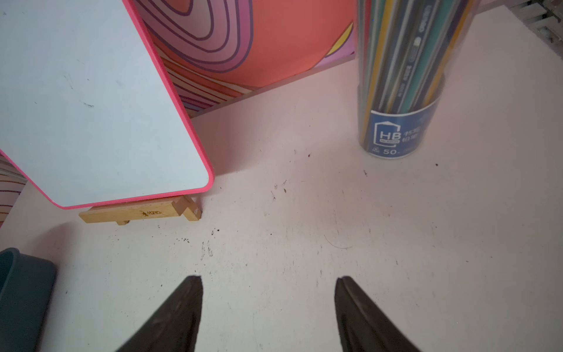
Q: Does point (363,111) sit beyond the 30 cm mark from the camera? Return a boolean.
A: False
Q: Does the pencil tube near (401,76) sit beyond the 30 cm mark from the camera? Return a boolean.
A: False
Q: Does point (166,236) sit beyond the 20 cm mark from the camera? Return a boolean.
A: True
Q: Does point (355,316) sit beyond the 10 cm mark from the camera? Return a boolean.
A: False
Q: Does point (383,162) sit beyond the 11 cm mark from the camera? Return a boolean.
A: True
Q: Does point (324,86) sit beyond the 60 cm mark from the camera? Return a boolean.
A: False
